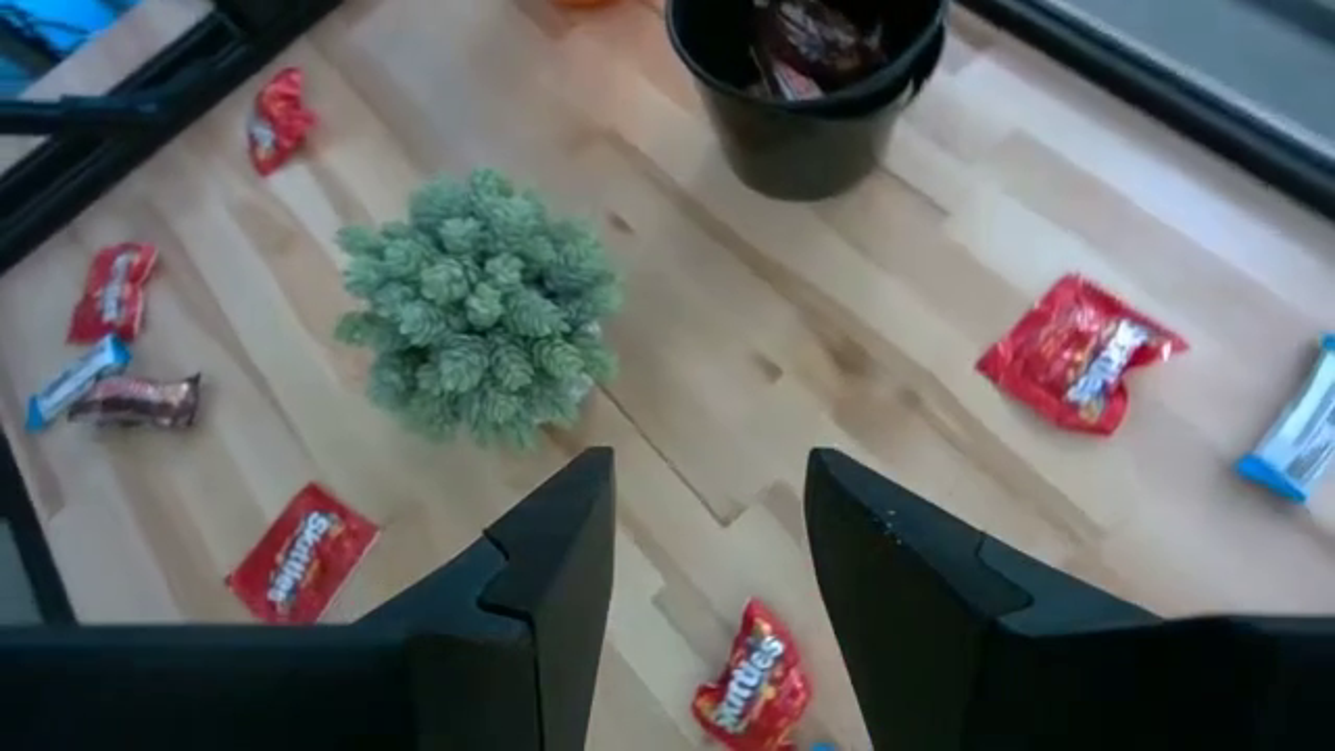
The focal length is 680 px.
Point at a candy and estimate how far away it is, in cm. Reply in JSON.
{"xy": [1058, 364], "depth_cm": 36.6}
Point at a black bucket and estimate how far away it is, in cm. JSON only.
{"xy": [804, 147], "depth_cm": 36.9}
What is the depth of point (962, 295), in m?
0.398
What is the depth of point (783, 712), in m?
0.324
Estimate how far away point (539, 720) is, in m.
0.063
